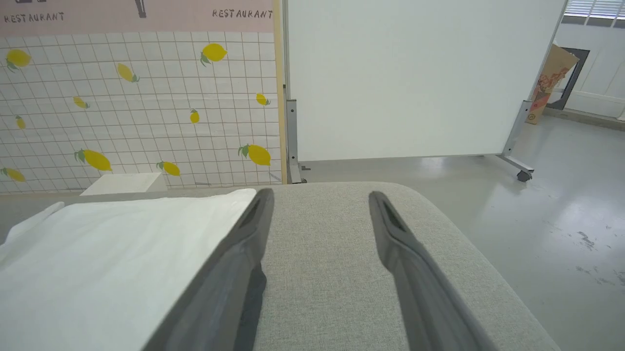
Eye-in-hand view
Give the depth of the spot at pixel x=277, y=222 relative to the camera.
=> 36cm.
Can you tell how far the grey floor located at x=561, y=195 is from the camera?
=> 104cm.
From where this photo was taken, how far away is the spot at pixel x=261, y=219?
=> 9cm.
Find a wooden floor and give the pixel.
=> I can't answer that: there isn't a wooden floor in the photo.
